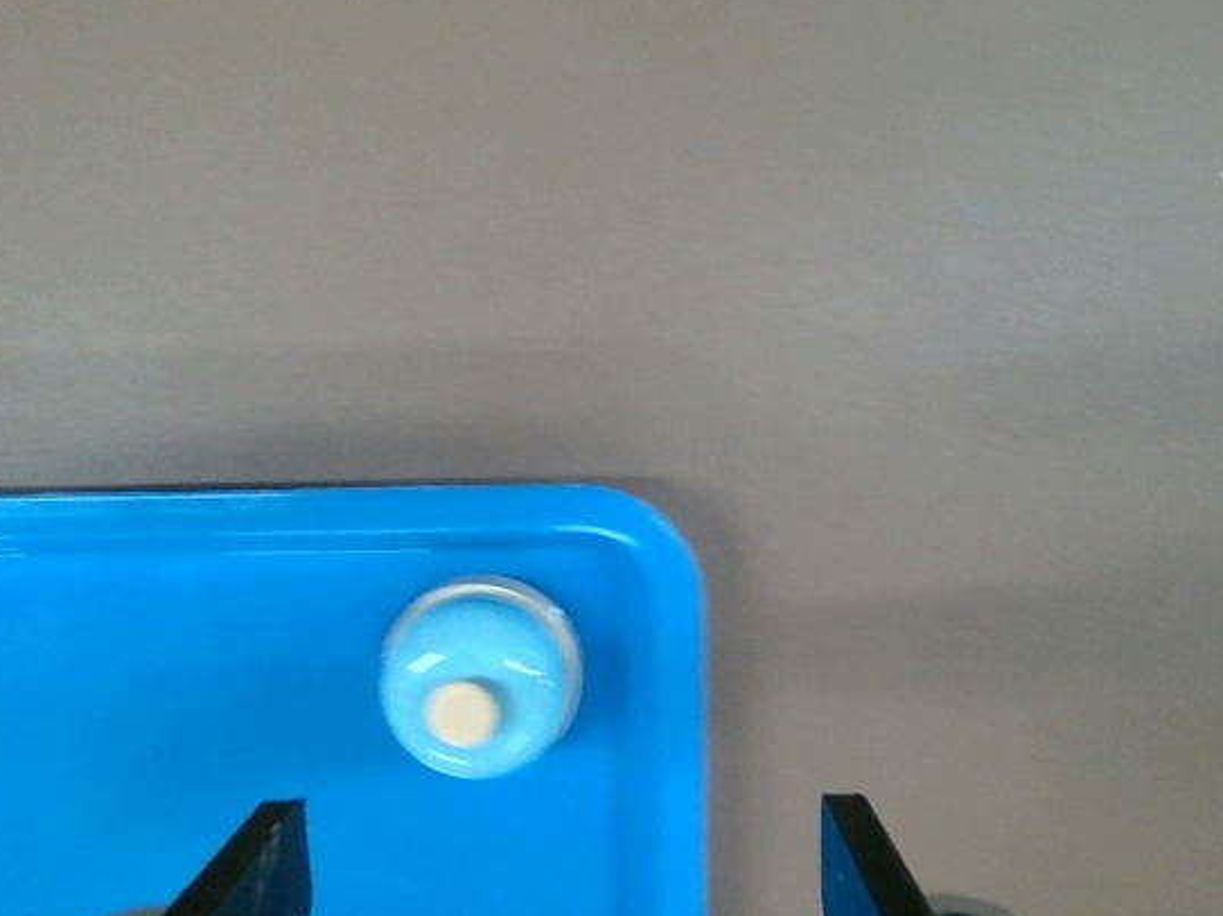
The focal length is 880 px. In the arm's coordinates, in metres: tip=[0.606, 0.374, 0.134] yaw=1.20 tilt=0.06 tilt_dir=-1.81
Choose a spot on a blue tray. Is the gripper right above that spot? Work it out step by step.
Blue tray: pixel (127, 666)
Where the gripper would land: (608, 624)
Offset right in the picture ≈ -0.169 m
Offset up in the picture ≈ -0.015 m
Picture right, in the arm's axes = (cos(yaw), sin(yaw)) = (cos(1.20), sin(1.20)) = (0.362, 0.932)
Picture up, in the arm's axes = (-sin(yaw), cos(yaw)) = (-0.932, 0.362)
Move = offset right · picture right + offset up · picture up = -0.169 · (0.362, 0.932) + (-0.015) · (-0.932, 0.362) = (-0.047, -0.163) m
Goal = tip + move = (0.606, 0.374) + (-0.047, -0.163) = (0.559, 0.211) m
Length of the move = √((-0.047)² + (-0.163)²) = 0.170 m
Lined up (within 0.02 m)? 0.170 ≥ 0.02, so no
